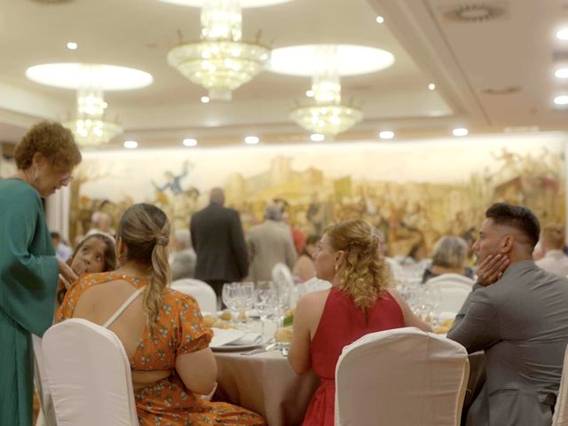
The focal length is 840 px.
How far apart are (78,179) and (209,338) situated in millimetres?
13688

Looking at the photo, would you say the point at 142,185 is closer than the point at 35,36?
No

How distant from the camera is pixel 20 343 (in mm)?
3785

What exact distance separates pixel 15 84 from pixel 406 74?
227 inches

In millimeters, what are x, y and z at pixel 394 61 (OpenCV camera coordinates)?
(1417, -1940, 10805)

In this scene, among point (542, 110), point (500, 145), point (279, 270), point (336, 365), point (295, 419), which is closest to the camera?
point (336, 365)

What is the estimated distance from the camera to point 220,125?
1405 centimetres

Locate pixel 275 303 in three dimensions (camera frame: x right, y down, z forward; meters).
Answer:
(-0.05, 0.51, 4.73)

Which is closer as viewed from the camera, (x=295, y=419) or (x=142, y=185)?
(x=295, y=419)

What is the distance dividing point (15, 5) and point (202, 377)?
6.15 m

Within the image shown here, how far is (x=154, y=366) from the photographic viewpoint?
11.0 feet

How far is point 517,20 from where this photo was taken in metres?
6.91

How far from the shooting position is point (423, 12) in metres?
6.76

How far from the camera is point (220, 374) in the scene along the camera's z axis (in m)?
4.14

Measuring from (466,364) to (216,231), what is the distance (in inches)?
290

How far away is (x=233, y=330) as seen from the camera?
15.0 feet

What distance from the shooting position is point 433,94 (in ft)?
42.7

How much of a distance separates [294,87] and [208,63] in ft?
15.8

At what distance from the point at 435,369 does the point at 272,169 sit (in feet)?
41.1

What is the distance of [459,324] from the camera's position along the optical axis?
11.7 feet

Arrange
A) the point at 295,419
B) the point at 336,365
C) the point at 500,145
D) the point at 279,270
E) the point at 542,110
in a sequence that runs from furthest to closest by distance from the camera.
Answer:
the point at 500,145
the point at 542,110
the point at 279,270
the point at 295,419
the point at 336,365

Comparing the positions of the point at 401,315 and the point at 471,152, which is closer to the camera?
the point at 401,315

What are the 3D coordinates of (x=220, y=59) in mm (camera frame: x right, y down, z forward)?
(-583, -1407, 7746)
